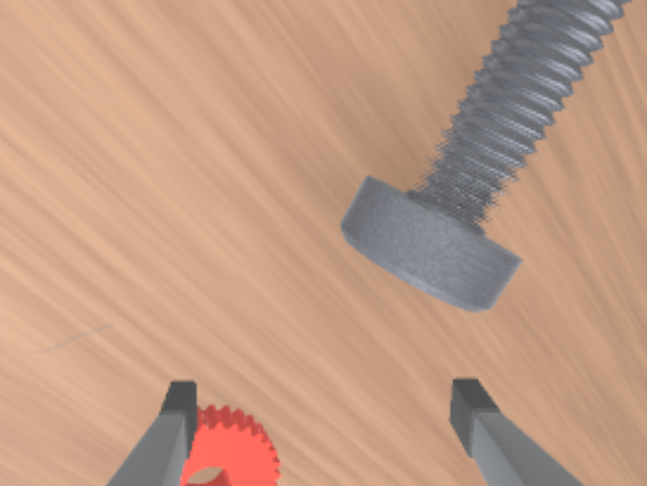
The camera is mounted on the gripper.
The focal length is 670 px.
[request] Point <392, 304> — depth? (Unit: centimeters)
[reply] The depth is 17.8 cm.
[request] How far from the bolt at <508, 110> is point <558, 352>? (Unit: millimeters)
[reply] Just about 96 mm.
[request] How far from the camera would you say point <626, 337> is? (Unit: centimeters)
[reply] 21.7 cm from the camera.
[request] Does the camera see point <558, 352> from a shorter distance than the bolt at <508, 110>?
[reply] No.
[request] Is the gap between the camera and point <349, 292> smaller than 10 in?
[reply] Yes.
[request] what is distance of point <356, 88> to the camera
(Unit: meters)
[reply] Roughly 0.153 m.
